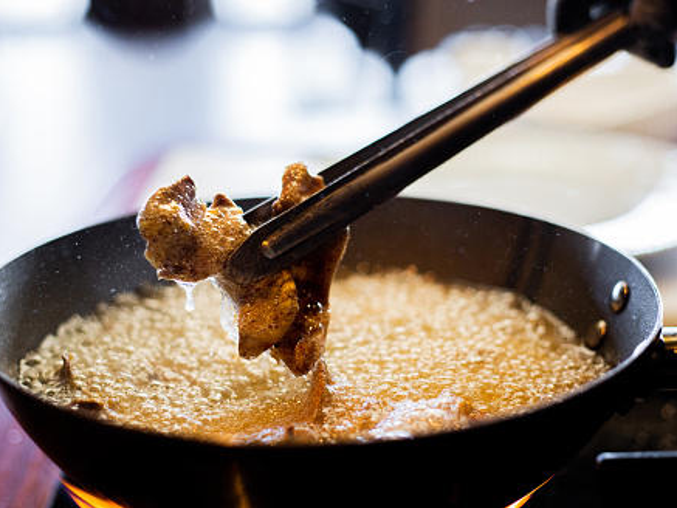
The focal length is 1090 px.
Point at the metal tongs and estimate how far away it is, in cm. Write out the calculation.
Position in the image: (420, 149)
Endpoints: (225, 270), (628, 19)
Apparent size = √((628 − 225)² + (270 − 19)²) = 475 px
Physical size ≈ 18.0 cm
Depth = focal length × physical size ÷ apparent size = 1090 × 18.0 ÷ 475 = 41.3 cm
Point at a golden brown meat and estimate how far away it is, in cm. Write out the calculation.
Position in the image: (257, 302)
Endpoints: (155, 192), (326, 333)
Apparent size = √((326 − 155)² + (333 − 192)²) = 222 px
Physical size ≈ 8.2 cm
Depth = focal length × physical size ÷ apparent size = 1090 × 8.2 ÷ 222 = 40.3 cm
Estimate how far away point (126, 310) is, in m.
0.504
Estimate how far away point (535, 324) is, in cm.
49.6
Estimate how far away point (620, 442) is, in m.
0.513
